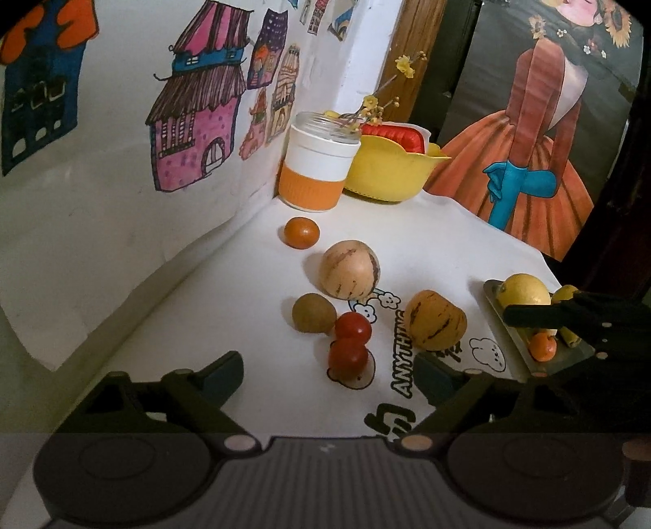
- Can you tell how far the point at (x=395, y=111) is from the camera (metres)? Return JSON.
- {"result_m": 0.504}
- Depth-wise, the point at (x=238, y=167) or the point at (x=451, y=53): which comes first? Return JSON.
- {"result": "point at (x=238, y=167)"}
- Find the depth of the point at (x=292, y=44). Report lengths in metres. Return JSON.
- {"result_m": 0.209}
